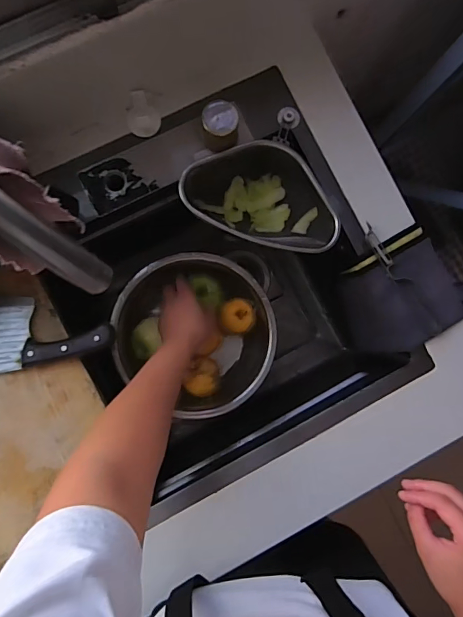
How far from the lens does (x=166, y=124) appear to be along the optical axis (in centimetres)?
56.2

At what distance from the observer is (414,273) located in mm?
553

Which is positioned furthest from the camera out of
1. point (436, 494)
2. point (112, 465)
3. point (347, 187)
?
point (347, 187)

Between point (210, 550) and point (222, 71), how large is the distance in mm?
645

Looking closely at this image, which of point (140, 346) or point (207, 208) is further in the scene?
point (140, 346)

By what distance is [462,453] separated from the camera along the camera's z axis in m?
2.076

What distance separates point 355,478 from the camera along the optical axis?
586 millimetres

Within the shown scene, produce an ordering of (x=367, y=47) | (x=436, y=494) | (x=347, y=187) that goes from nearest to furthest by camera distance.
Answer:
(x=436, y=494) < (x=347, y=187) < (x=367, y=47)

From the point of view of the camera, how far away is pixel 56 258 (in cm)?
25.4

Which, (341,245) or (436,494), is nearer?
(436,494)

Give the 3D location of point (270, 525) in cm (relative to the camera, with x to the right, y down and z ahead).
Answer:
(5.4, 29.7, 58.2)

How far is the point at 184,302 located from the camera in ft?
1.936

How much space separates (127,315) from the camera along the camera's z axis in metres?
0.677

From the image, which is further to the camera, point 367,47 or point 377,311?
point 367,47

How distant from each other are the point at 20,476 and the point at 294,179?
53.6cm

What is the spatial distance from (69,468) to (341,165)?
483 millimetres

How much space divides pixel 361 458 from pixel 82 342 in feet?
1.330

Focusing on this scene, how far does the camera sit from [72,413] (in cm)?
52.8

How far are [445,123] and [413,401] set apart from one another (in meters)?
0.713

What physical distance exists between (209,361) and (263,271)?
0.207 m

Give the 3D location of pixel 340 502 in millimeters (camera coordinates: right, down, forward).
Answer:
(149, 267, 583)

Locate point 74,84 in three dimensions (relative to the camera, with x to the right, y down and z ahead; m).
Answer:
(-0.193, -0.275, 0.521)

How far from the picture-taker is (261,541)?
0.575m
